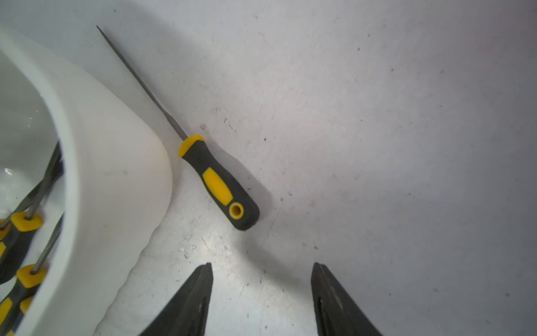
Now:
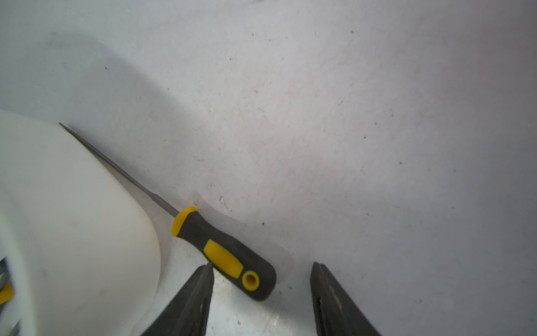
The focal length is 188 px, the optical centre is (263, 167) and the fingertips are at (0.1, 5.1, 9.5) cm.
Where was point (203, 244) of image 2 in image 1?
[203, 169]
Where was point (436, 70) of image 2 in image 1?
out of view
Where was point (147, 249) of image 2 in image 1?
[160, 168]
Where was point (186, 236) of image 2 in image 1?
[189, 159]
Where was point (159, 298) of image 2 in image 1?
[171, 216]
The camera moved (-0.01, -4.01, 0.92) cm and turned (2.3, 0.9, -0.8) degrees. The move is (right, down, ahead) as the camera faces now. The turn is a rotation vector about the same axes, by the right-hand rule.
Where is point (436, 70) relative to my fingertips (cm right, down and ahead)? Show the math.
Match in image 1: out of view, so can't triangulate
Depth by eye ≈ 9.2 cm
Right of the camera ≈ 8.5 cm
Down from the camera ≈ -4.5 cm
From the fingertips = (right, down, depth) − fingertips = (8.5, -4.5, 9.2) − (0.1, 5.1, 9.5) = (8.4, -9.6, -0.3) cm
Between the fingers? no
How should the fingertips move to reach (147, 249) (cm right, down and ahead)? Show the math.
Match in image 1: (160, 168)
Lens distortion: small
Corrected for the turn = (160, 168) rotated by (-2.3, -0.9, 0.8) degrees = (156, 174)
Parallax in y = 174 − 249 = -75 px
Pixels from centre = 174 − 167 = 7 px
Depth = (focal length × move down − pixels from centre × move ahead) ÷ parallax = (188 × (-4.01) − 7 × 0.92) ÷ (-75) = (-753.88 − 6.44) ÷ (-75) = -760.32 ÷ (-75) = 10.1 cm
Right of the camera ≈ -6.2 cm
Down from the camera ≈ 4.1 cm
From the fingertips = (right, down, depth) − fingertips = (-6.2, 4.1, 10.1) − (0.1, 5.1, 9.5) = (-6.3, -1.0, 0.6) cm
Between the fingers? no
